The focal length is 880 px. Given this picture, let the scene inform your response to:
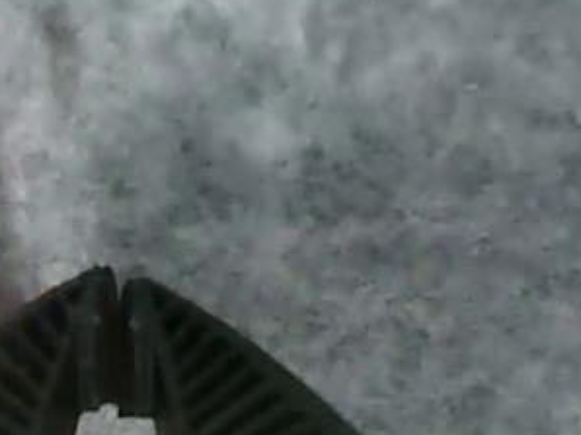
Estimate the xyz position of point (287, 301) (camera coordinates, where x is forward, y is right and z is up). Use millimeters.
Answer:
(135, -1, -12)

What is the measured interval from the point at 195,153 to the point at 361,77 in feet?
0.086

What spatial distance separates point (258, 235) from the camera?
13.2 centimetres

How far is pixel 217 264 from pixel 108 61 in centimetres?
3.4

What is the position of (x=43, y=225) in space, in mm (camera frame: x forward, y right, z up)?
(127, -36, -1)

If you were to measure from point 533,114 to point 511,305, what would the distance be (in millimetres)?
29

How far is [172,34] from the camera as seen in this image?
124 millimetres

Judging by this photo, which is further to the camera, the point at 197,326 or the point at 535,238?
the point at 535,238

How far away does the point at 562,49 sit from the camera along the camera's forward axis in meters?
0.133

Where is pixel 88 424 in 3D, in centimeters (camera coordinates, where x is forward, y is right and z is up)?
(13.5, -3.1, -3.2)

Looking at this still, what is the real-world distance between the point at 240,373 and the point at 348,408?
0.039 metres

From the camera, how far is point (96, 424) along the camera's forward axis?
0.443 feet

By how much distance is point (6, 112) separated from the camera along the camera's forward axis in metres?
0.123

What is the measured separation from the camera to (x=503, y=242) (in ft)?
0.452

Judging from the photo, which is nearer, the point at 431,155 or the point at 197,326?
the point at 197,326

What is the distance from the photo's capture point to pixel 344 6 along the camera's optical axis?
127mm

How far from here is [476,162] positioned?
135 millimetres

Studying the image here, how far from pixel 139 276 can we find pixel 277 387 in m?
0.035

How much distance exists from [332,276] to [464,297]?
0.79 inches

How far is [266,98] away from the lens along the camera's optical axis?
0.420ft
